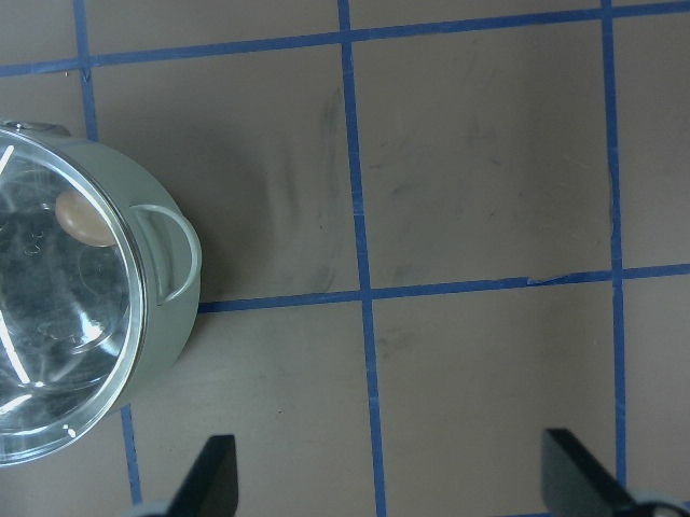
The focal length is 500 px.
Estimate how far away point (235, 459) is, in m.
0.143
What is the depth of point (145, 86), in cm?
45.7
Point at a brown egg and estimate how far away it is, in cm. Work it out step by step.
Location: (80, 220)
Edge pixels: (59, 196), (103, 245)
Size in the image = √((103 − 59)² + (245 − 196)²) = 66 px
Actual size ≈ 5.2 cm
Depth = focal length × actual size ÷ size in the image = 500 × 5.2 ÷ 66 = 39.4 cm
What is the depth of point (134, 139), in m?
0.462
